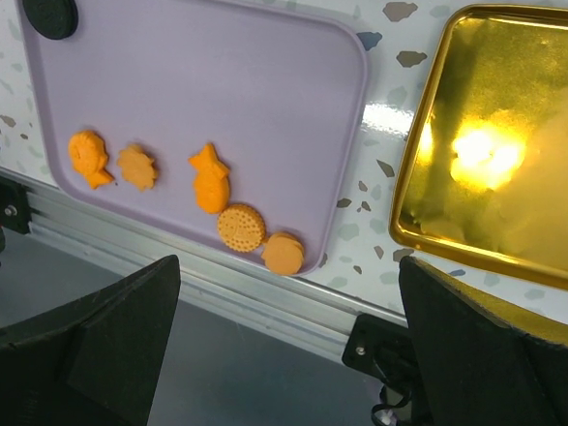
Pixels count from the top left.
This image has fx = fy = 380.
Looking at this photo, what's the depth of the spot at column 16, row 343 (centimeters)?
6.6 centimeters
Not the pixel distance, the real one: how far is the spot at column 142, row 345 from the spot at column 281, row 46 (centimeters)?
23.6 centimeters
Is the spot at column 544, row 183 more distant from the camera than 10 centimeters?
yes
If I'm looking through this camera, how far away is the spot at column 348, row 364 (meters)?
0.391 meters
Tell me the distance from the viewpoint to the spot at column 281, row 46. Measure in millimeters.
280 millimeters
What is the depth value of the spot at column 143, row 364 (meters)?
0.113 meters
